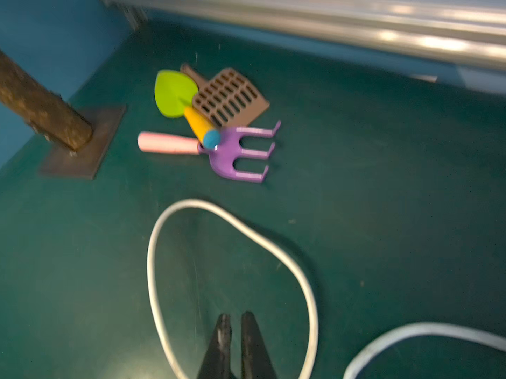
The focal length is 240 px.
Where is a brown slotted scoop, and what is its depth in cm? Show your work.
Location: (229, 101)
Edges: (202, 114), (236, 71)
Span in the image = sqrt((236 - 202)**2 + (114 - 71)**2) = 55 px
True span ~ 8.2 cm
Distance = focal length * true span / span in the image = 240 * 8.2 / 55 = 35.8 cm
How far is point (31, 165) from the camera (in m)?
0.460
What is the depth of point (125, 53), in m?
0.539
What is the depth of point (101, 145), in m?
0.417
